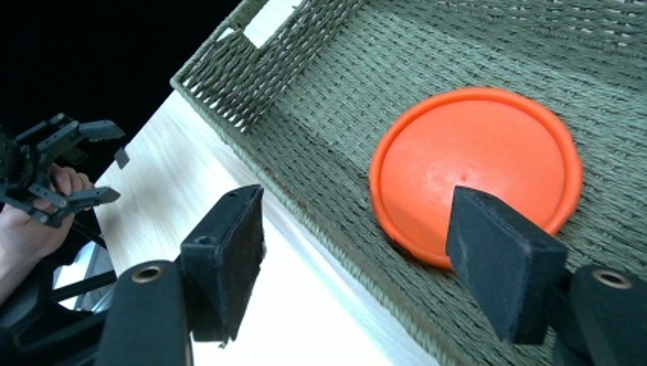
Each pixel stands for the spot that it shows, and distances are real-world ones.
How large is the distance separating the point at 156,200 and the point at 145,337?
46.5 cm

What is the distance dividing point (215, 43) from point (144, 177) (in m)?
0.275

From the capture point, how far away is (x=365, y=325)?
0.267m

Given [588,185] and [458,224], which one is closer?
[458,224]

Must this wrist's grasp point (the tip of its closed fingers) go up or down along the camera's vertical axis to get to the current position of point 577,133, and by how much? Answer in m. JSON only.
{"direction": "up", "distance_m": 0.043}

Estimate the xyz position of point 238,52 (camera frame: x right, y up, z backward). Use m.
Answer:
(-0.089, 0.138, -0.349)

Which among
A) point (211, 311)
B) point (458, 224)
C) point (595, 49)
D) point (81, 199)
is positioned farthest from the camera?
point (81, 199)

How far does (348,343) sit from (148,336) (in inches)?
9.66

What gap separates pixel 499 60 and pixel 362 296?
24.2 centimetres

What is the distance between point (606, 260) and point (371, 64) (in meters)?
0.270

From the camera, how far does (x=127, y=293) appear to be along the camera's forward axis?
0.199ft

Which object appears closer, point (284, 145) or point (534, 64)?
point (534, 64)

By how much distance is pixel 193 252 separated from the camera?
0.068 m

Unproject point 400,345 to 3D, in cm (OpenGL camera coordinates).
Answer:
(5.8, -12.3, -24.9)

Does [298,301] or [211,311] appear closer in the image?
[211,311]

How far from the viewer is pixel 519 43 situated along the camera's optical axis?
293mm

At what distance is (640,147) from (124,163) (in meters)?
0.635

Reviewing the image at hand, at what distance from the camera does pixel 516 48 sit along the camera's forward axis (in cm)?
29.3

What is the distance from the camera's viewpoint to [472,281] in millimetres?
87

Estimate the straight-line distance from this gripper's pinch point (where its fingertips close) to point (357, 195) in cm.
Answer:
19.9

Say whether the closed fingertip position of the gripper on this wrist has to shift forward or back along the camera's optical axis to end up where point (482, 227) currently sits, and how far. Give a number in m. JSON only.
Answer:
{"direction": "back", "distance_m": 0.030}

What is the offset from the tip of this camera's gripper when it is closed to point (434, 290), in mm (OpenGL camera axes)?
(74, -74, -136)

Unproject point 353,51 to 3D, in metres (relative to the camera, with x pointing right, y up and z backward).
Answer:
(0.035, 0.154, -0.386)

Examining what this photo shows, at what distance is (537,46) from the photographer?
0.286 m

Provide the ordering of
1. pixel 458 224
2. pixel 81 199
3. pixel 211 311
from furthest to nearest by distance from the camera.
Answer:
pixel 81 199
pixel 458 224
pixel 211 311

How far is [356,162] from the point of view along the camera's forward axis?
0.325 meters

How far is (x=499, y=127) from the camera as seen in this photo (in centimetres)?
25.6
